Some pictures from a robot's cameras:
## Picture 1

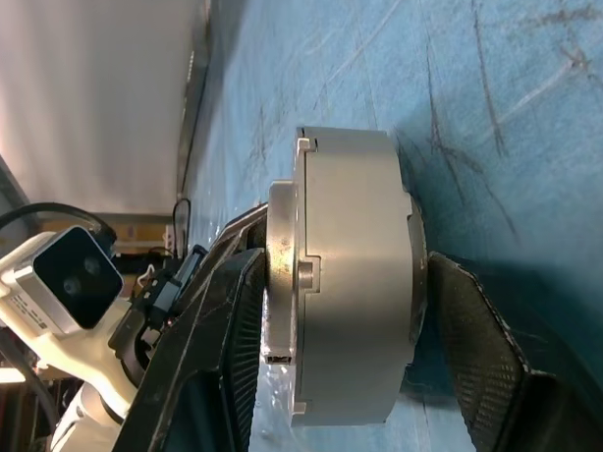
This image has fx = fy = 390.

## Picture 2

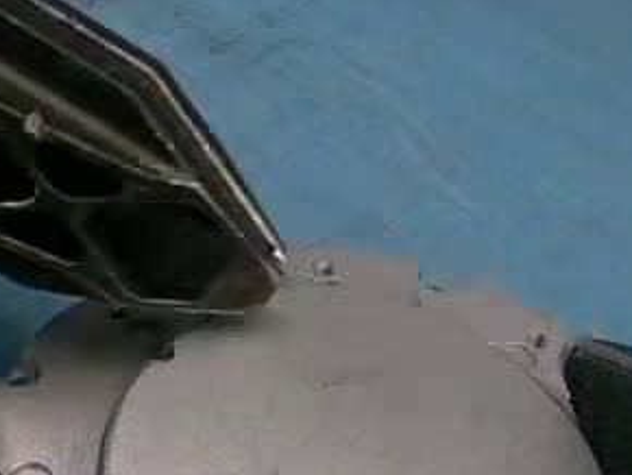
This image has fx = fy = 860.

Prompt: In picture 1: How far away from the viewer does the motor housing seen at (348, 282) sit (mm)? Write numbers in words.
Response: eighty-eight millimetres

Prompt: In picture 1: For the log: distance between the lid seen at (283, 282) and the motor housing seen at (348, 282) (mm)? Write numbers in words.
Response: nineteen millimetres

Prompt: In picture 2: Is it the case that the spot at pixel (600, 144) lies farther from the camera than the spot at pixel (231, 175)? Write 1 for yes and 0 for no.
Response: 1

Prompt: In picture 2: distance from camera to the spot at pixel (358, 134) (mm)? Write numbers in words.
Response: two hundred forty-five millimetres

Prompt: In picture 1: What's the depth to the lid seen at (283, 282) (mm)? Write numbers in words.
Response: ninety-nine millimetres

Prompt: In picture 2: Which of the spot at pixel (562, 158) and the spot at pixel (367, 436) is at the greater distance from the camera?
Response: the spot at pixel (562, 158)

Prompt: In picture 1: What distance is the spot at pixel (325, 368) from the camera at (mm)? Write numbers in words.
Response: ninety-six millimetres

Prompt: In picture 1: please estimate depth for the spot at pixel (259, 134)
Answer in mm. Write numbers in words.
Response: three hundred twenty-five millimetres

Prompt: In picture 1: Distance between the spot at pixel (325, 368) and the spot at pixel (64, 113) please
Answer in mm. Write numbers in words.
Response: nine hundred twenty-five millimetres

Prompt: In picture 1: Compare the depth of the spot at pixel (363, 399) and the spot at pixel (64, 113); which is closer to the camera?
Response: the spot at pixel (363, 399)

